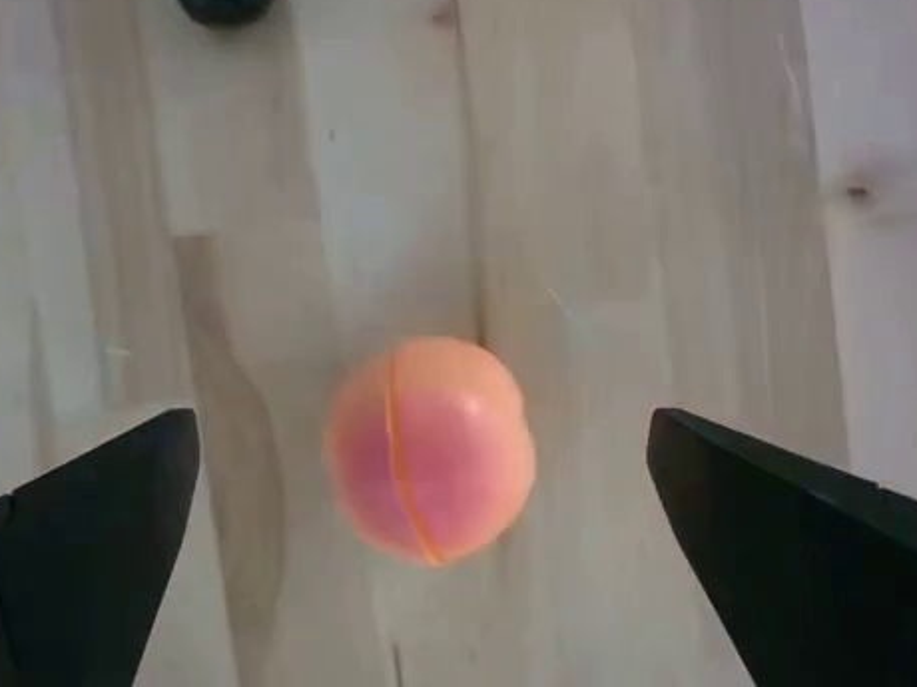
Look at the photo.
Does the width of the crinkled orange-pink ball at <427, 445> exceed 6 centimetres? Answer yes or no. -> no
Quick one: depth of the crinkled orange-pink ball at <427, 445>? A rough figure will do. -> 14 centimetres
